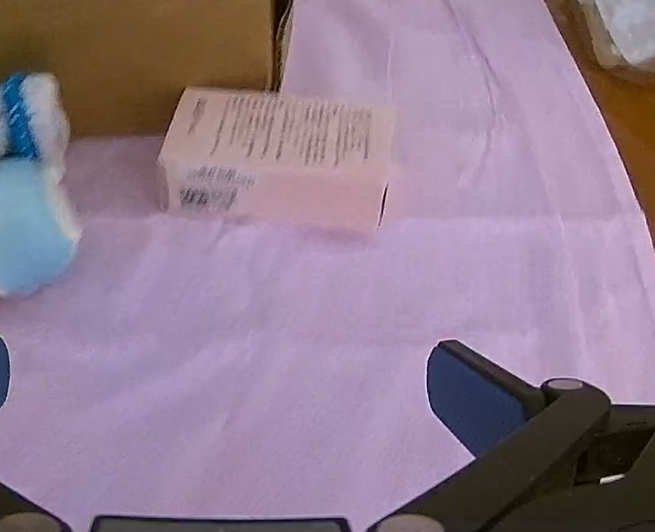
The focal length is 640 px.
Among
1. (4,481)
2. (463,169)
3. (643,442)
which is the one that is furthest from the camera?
(463,169)

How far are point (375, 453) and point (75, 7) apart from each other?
17.3 cm

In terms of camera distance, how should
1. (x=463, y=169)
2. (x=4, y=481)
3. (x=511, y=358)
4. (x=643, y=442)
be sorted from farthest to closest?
(x=463, y=169)
(x=511, y=358)
(x=4, y=481)
(x=643, y=442)

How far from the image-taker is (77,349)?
0.667 ft

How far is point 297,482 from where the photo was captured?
188 mm

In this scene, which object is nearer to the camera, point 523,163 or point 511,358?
point 511,358

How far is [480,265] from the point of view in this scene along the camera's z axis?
0.762 feet

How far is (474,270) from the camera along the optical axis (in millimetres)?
231

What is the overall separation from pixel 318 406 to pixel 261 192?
0.07 m

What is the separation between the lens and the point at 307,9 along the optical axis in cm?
30.5

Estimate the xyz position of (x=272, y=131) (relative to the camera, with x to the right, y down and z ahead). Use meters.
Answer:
(-0.019, -0.047, 0.222)

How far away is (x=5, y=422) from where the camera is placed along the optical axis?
18.7 centimetres

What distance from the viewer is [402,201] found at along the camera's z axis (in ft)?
0.81

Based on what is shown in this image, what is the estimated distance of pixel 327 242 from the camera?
23.3 centimetres

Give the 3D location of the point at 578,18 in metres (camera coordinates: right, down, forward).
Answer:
(0.143, -0.130, 0.321)

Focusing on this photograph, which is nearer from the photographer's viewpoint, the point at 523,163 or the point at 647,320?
the point at 647,320

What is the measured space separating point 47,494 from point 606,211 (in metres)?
0.23

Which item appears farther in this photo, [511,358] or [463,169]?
[463,169]

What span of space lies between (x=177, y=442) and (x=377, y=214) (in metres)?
0.10

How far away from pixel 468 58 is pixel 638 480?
25.9 centimetres

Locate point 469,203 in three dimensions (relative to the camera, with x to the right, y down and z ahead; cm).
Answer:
(5.5, -2.3, 24.7)

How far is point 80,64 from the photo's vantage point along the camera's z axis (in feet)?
0.70

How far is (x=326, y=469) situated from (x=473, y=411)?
8.4cm
